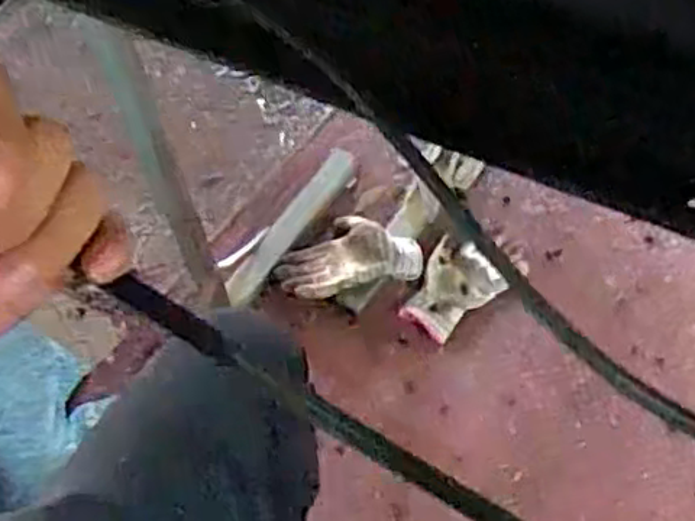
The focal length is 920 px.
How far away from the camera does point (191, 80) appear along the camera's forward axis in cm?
154.6

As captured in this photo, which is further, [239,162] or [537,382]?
[239,162]

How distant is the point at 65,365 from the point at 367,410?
1.415 feet

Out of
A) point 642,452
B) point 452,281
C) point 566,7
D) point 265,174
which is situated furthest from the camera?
point 265,174

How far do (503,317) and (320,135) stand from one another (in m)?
0.446

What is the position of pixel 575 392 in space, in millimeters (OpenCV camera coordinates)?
(304, 176, 1232)

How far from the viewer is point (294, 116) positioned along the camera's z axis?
153.1 centimetres

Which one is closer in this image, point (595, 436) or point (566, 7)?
point (566, 7)

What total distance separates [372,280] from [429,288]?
81 mm

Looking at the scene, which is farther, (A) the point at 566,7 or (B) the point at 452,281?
(B) the point at 452,281

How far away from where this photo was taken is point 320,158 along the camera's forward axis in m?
1.514

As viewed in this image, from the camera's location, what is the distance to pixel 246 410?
672 mm

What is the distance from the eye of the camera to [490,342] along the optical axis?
4.182 feet

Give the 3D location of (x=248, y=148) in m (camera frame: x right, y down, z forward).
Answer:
(-0.165, -0.187, 1.539)

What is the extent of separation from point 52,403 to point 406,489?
0.502 metres

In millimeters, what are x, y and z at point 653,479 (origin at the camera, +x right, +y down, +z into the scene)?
(385, 276, 1164)

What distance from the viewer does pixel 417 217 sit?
55.87 inches

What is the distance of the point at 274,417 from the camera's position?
0.676 meters

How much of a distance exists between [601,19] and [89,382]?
1.126 metres

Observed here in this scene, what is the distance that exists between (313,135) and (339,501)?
62.8cm

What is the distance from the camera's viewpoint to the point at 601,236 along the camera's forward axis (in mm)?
1331

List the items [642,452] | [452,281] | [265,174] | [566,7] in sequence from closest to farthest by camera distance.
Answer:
[566,7], [642,452], [452,281], [265,174]

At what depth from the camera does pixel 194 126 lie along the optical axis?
1566mm
